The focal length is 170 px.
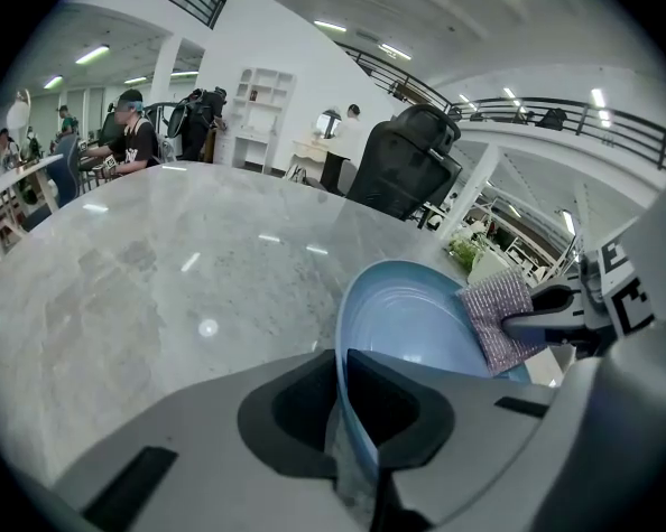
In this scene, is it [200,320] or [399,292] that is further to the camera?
[399,292]

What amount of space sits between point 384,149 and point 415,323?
63.8cm

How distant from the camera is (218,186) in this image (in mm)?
277

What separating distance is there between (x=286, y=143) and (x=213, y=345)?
3.535 meters

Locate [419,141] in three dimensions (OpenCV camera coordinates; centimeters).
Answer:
(33.1, -48.5, 52.2)

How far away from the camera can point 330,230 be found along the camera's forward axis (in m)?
0.278

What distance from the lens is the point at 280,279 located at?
16.0 cm

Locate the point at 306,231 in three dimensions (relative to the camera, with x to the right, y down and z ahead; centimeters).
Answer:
(-4.0, -5.2, 24.9)

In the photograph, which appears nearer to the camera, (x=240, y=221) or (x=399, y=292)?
(x=399, y=292)

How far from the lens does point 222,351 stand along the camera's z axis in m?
0.094

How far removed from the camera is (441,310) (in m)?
0.192

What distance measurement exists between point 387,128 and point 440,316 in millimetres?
630

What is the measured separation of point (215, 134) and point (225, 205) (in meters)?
3.429

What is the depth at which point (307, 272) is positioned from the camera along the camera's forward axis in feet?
0.594

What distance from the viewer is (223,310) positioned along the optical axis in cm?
11.5

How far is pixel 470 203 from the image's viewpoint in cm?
256.1
